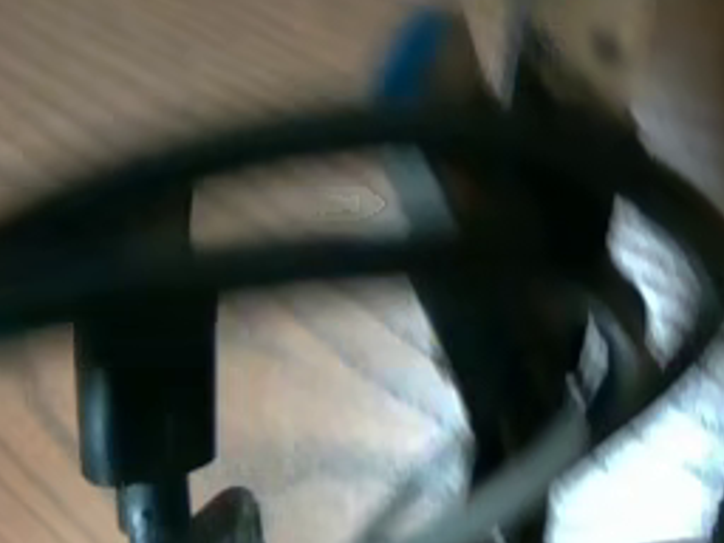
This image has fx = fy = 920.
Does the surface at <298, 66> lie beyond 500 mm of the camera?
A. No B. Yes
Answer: A. No
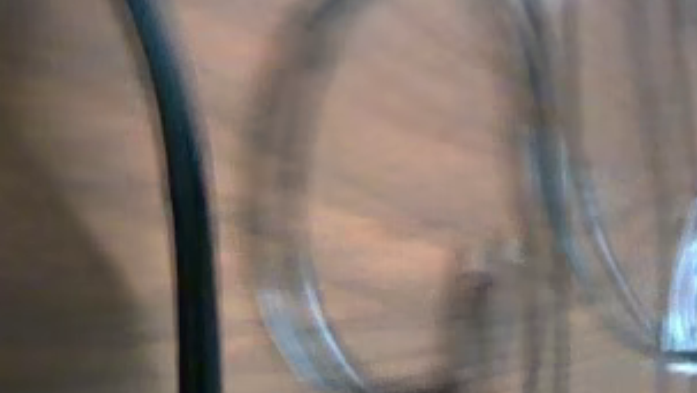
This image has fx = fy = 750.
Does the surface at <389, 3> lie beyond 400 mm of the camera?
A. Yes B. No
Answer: B. No
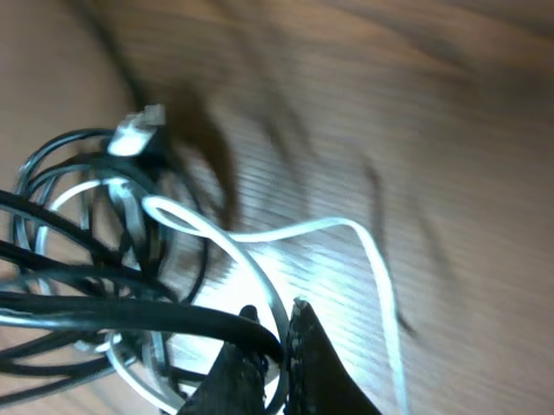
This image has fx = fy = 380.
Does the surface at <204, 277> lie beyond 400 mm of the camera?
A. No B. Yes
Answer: A. No
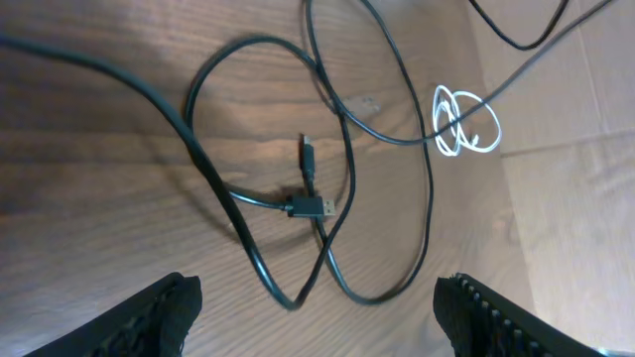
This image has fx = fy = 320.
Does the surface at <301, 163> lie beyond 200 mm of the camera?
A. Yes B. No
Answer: A. Yes
